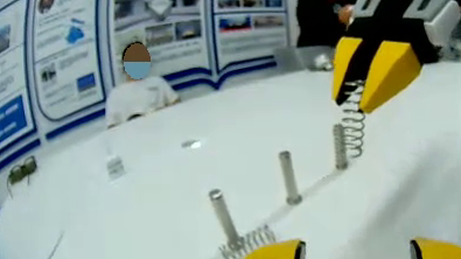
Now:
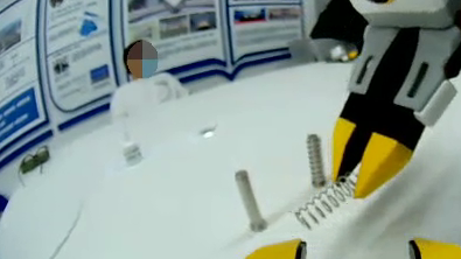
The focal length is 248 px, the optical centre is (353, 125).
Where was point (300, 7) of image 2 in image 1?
[285, 15]
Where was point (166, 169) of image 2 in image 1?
[147, 184]
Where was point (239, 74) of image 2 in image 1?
[224, 82]
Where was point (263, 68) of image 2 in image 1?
[248, 76]
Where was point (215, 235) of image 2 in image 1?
[193, 253]
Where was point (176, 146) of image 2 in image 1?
[158, 159]
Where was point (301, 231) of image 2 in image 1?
hidden
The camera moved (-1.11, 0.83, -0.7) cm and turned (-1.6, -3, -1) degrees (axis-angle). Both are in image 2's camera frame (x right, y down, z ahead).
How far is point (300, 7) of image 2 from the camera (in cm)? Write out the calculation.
In image 1: (285, 15)
Lens distortion: too large to triangulate
Depth ≈ 255.5 cm
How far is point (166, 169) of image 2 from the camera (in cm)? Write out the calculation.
In image 1: (147, 184)
Lens distortion: too large to triangulate
Depth ≈ 29.7 cm
